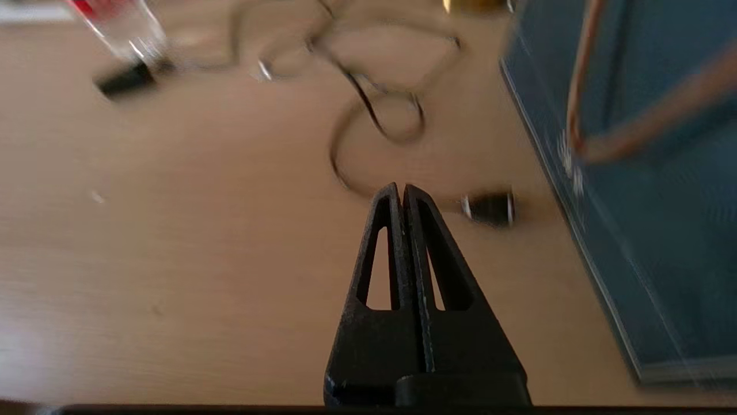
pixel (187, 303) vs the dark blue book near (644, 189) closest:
dark blue book near (644, 189)
